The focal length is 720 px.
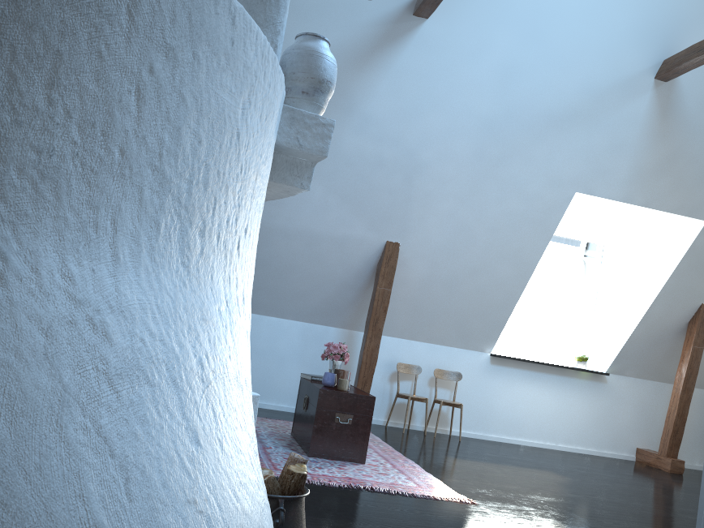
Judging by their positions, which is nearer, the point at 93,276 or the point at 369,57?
the point at 93,276

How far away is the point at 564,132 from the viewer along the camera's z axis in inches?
254

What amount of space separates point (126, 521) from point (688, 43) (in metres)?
6.32

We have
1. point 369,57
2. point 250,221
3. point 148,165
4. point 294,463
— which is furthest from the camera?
point 369,57

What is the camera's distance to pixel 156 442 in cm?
116

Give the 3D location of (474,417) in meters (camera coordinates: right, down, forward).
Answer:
(1.35, 1.70, 7.97)

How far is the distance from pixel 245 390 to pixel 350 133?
192 inches

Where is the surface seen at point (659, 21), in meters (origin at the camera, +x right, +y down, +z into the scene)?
(2.51, -1.98, 5.91)

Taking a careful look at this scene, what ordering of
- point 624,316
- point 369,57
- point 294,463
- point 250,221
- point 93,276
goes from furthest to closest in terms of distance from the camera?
point 624,316 > point 369,57 > point 294,463 > point 250,221 > point 93,276

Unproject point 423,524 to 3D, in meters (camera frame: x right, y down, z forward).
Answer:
(0.37, 1.36, 3.74)

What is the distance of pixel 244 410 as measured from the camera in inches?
64.1

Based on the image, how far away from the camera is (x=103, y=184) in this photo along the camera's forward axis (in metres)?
1.25

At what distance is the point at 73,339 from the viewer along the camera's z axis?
3.63 feet

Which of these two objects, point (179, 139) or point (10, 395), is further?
point (179, 139)

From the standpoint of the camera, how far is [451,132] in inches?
252

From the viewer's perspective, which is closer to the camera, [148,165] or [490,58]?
[148,165]

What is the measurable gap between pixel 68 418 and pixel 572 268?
14.0 metres

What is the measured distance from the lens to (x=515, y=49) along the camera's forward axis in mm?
5981

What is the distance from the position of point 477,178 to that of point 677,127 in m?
1.83

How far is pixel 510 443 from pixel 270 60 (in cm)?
701

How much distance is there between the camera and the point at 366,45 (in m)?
5.88

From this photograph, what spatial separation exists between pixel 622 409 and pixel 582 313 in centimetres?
1664

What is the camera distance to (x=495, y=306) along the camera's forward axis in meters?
7.65
